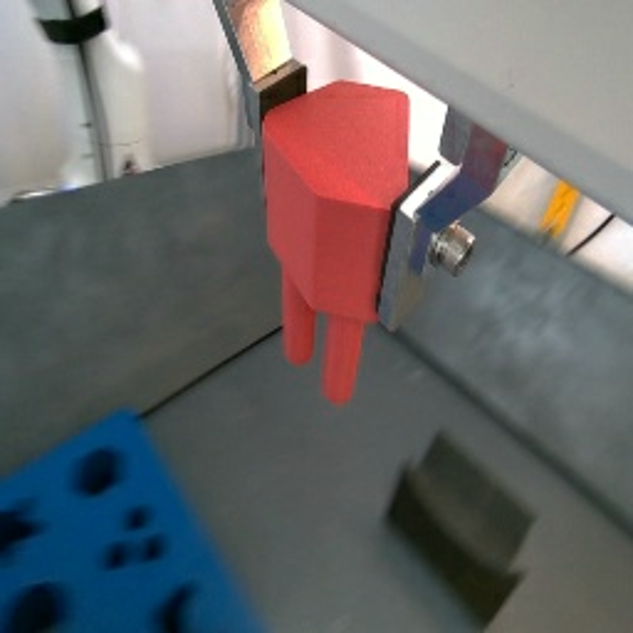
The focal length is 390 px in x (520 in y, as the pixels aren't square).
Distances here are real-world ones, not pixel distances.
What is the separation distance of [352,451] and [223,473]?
0.15 m

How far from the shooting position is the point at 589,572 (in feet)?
1.38

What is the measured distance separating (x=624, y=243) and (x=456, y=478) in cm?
40.1

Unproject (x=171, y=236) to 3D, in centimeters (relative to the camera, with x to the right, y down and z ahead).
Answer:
(-17.5, -8.0, 49.3)

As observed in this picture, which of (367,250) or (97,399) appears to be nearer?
(367,250)

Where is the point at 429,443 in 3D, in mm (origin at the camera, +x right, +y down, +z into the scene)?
(156, 121, 501)

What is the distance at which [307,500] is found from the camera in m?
0.42

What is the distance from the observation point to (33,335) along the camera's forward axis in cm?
38.8

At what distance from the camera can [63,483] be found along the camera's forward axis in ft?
1.10

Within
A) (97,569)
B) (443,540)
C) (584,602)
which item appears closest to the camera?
(97,569)

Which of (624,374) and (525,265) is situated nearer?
(624,374)

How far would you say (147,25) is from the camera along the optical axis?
844mm

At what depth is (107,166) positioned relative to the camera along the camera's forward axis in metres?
0.55

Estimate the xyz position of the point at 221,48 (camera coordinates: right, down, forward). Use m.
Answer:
(-0.221, -0.513, 0.969)

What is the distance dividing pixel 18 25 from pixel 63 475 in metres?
0.70

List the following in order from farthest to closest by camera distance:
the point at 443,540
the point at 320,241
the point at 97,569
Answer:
the point at 443,540 > the point at 97,569 > the point at 320,241

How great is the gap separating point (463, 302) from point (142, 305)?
0.45m

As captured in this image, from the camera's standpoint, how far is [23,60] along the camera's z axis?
2.367 feet

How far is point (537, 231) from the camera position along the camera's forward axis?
2.096 ft

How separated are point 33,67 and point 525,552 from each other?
997 millimetres

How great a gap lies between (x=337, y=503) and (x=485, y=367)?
0.28 meters

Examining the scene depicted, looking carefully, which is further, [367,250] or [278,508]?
[278,508]

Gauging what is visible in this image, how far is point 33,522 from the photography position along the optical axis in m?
0.31
